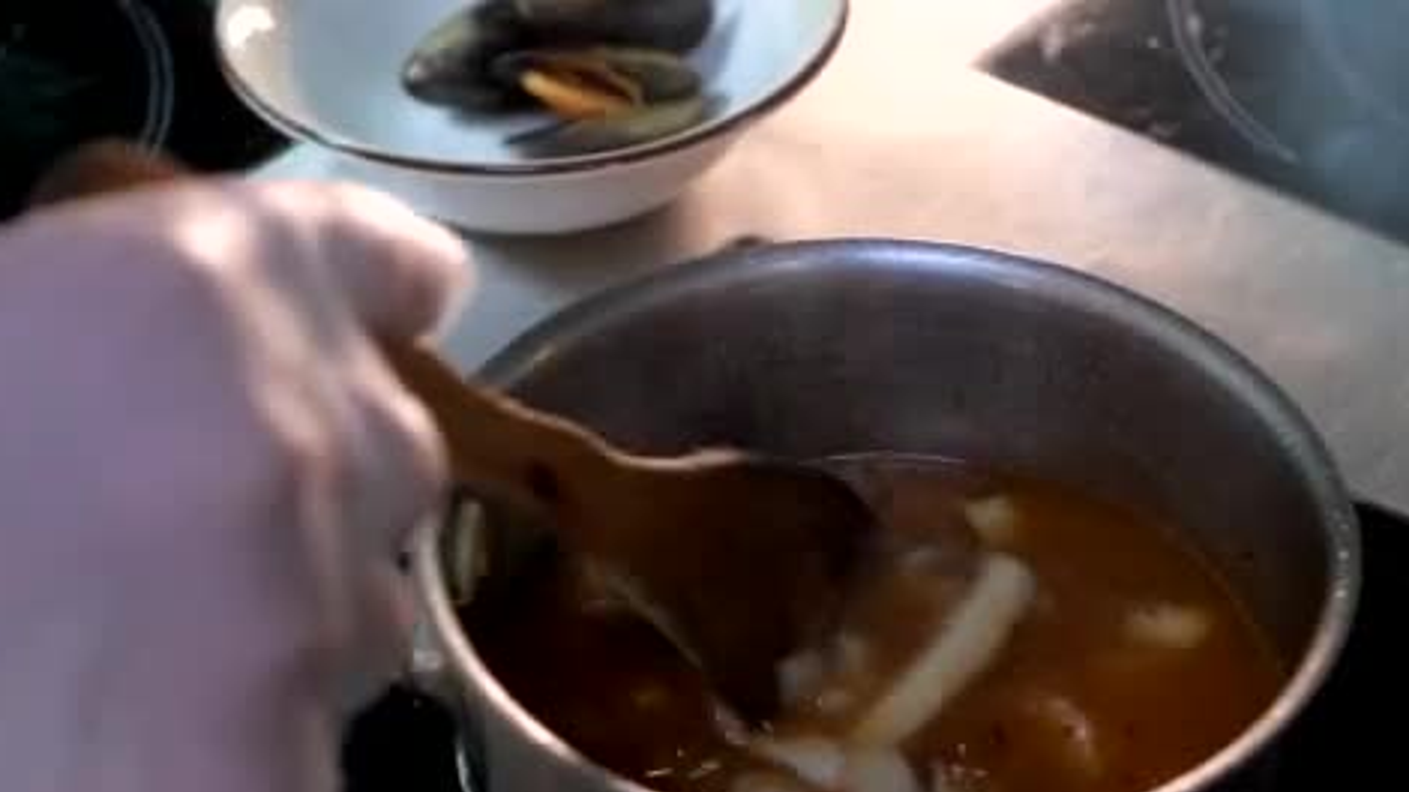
The image puts the wooden spoon @ (622, 505) at a depth of thirty-two inches.
